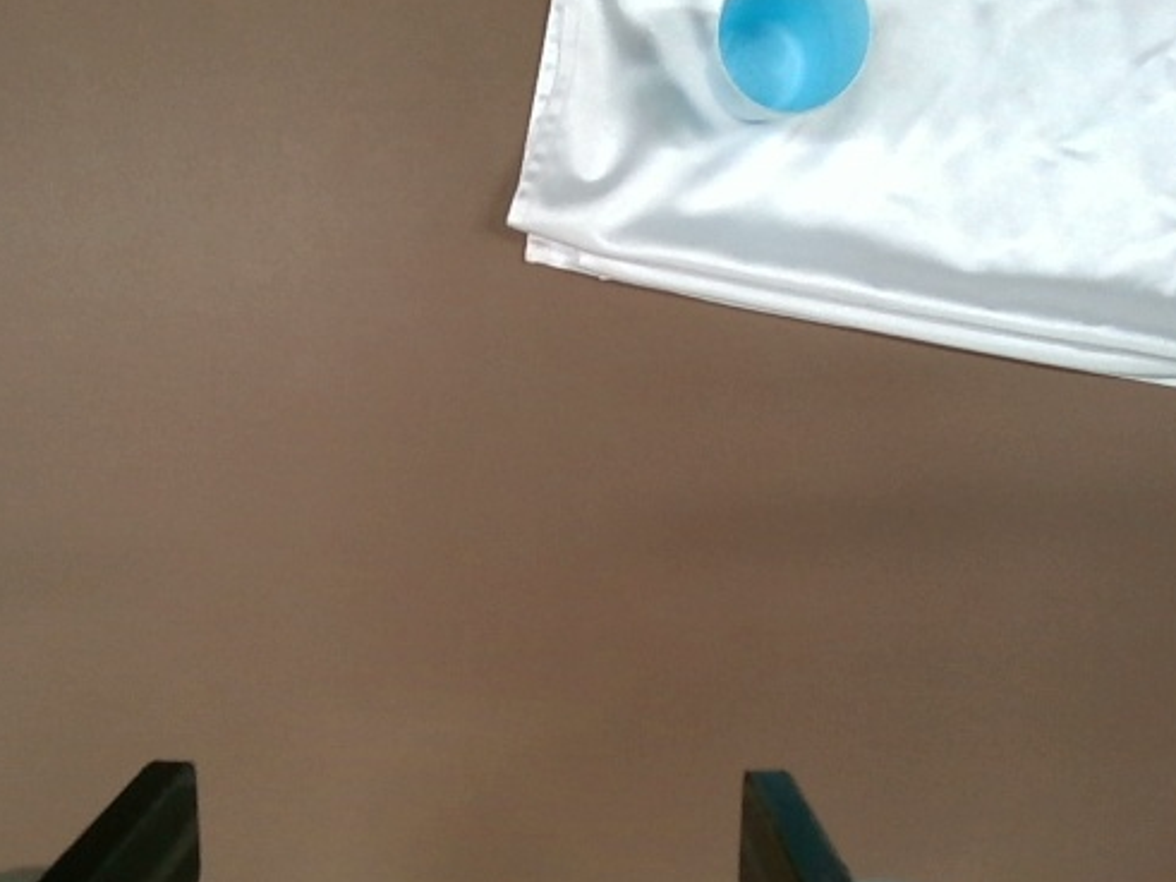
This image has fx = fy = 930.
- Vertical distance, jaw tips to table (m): 0.418
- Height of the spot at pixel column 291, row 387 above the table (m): 0.000
